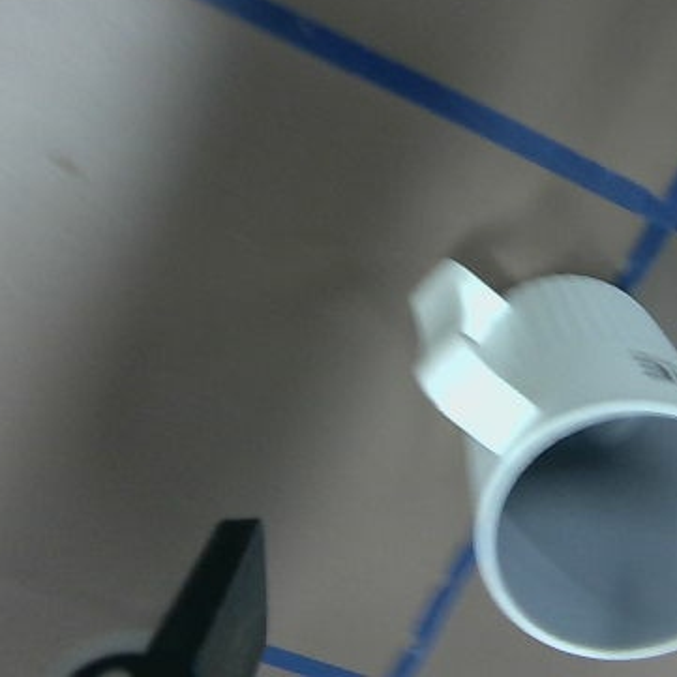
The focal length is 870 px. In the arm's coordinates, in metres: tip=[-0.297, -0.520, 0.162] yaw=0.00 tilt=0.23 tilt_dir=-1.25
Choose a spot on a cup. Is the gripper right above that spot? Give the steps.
Cup: at (627, 512)
Where the gripper would land: (455, 244)
Error right in the image ≈ 0.058 m
Error up in the image ≈ -0.087 m
Image right, in the arm's axes = (cos(yaw), sin(yaw)) = (cos(0.00), sin(0.00)) = (1.000, 0.000)
Image up, in the arm's axes = (-sin(yaw), cos(yaw)) = (0.000, 1.000)
Move = error right · image right + error up · image up = 0.058 · (1.000, 0.000) + (-0.087) · (0.000, 1.000) = (0.058, -0.087) m
Target = tip + move = (-0.297, -0.520) + (0.058, -0.087) = (-0.239, -0.607) m
Distance to move = √(0.058² + (-0.087)²) = 0.105 m
Lined up (within 0.02 m)? 0.105 ≥ 0.02, so no
